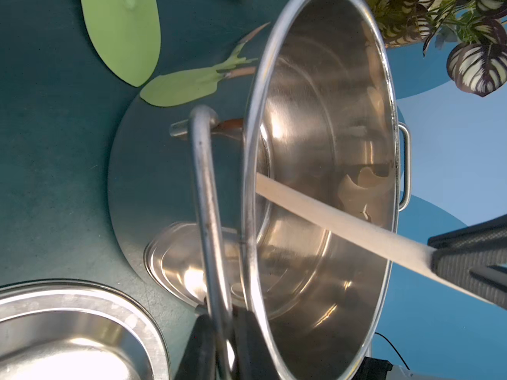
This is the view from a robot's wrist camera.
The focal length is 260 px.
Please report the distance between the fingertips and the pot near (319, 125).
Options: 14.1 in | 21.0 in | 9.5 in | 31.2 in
9.5 in

